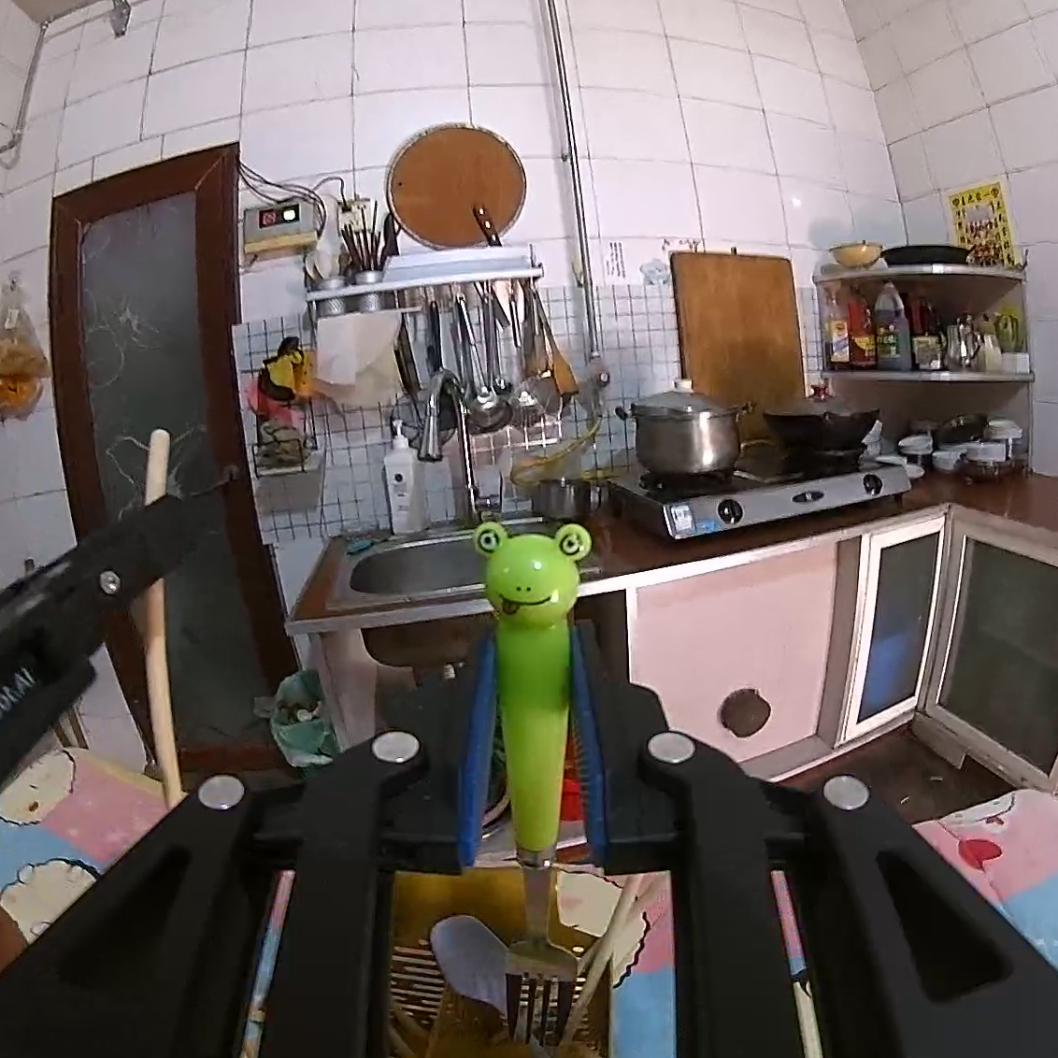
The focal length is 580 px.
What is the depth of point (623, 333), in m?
1.549
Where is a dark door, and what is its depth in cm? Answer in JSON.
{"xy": [153, 397], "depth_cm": 134.8}
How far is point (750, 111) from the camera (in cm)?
152.5
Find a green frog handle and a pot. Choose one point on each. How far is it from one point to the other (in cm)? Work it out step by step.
Green frog handle: at (532, 678), depth ≈ 10.6 cm
Pot: at (686, 435), depth ≈ 121.7 cm
Difference in the image plane ≈ 37.1 cm
Depth difference = 121.7 - 10.6 = 111.1 cm
Distance = √(difference in the image plane² + depth difference²) = √(37.1² + 111.1²) = 117.1 cm
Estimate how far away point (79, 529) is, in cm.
134.1
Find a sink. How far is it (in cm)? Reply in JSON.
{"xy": [424, 565], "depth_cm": 118.6}
